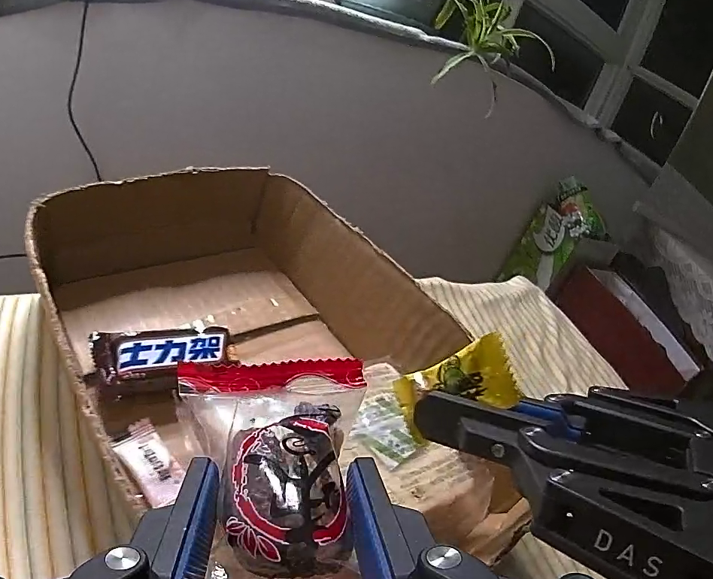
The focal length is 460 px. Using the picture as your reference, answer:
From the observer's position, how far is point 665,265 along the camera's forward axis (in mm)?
1042

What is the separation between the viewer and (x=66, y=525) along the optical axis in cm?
14.0

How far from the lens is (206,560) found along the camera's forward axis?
81mm

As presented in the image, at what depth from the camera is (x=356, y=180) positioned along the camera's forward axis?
2.177ft

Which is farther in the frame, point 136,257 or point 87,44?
point 87,44

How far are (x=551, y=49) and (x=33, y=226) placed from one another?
1.886m

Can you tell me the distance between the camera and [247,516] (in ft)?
0.305

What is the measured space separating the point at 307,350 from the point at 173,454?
0.348 ft

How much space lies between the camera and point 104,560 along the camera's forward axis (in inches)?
2.53

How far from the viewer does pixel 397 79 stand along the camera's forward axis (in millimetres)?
583

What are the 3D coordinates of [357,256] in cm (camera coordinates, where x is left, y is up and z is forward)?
(-0.1, 2.0, 27.5)

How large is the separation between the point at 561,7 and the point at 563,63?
0.855 ft

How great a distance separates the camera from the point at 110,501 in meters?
0.158

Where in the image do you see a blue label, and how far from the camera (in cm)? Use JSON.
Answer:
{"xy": [161, 360], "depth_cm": 19.8}

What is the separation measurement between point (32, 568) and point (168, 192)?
0.722ft

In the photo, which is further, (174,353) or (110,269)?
(110,269)

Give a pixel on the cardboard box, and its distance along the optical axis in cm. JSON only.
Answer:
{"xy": [172, 206], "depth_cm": 27.0}

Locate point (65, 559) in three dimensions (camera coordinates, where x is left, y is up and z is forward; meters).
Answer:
(0.110, -0.103, 0.129)

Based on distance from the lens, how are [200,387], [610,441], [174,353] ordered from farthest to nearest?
[174,353] → [610,441] → [200,387]
